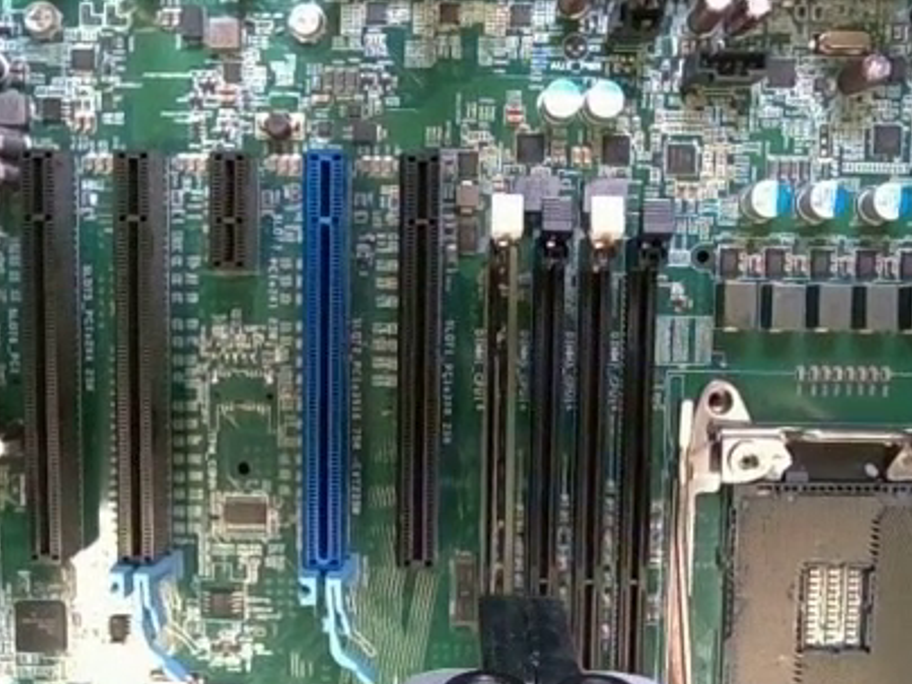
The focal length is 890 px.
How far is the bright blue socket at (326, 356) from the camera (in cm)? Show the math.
Physical size ≈ 9.0 cm
Opposite edges: (326, 150), (326, 572)
Size in the image = 572 − 150 = 422 px
Distance from the camera = focal length × physical size ÷ size in the image = 890 × 9.0 ÷ 422 = 19.0 cm
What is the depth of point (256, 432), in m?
0.20
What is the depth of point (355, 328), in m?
0.20
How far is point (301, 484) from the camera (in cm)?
19.5
